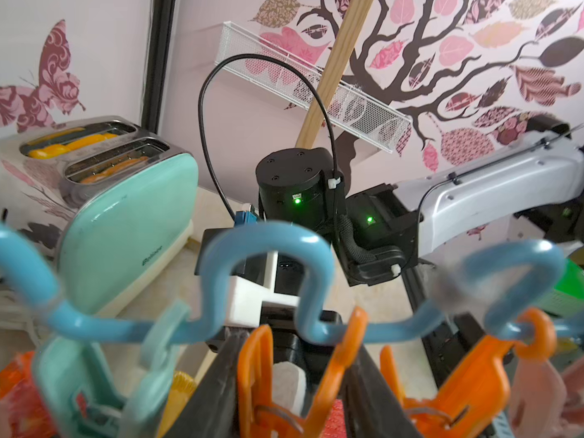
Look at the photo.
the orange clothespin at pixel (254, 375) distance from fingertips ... 1.6 cm.
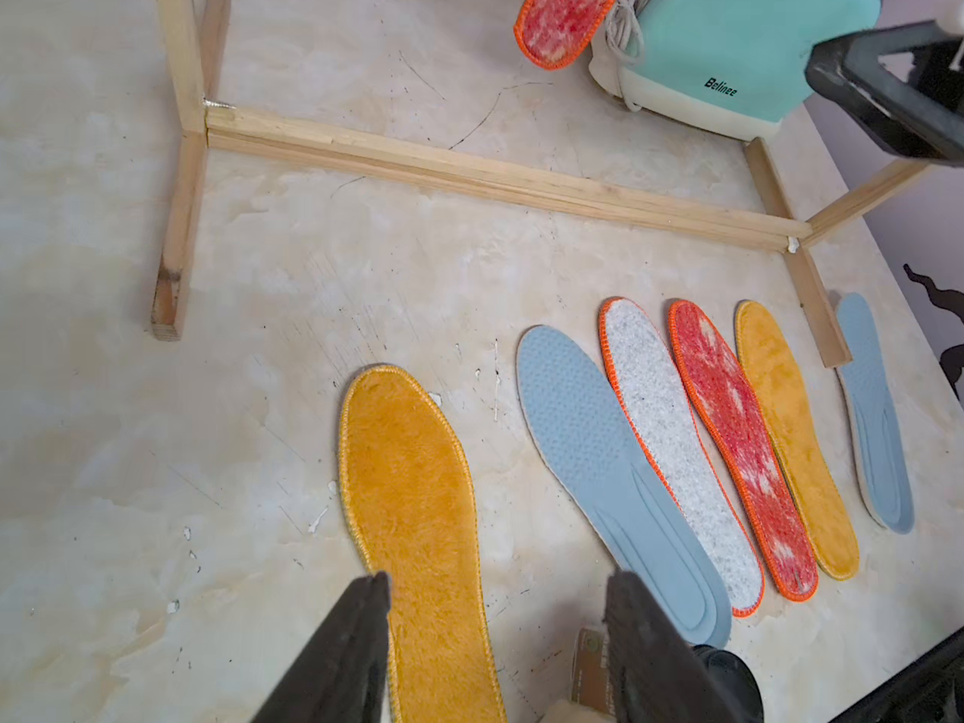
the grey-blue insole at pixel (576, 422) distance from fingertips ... 29.3 cm.
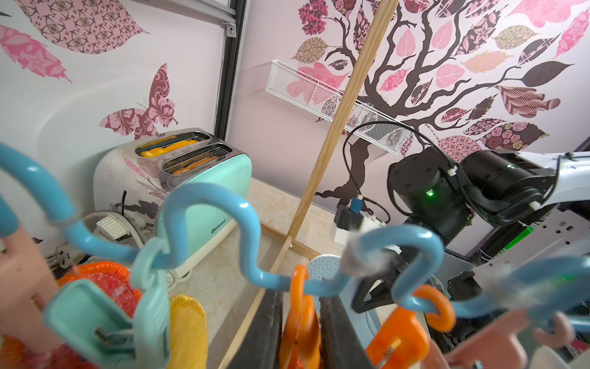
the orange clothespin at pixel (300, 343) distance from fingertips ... 2.1 cm.
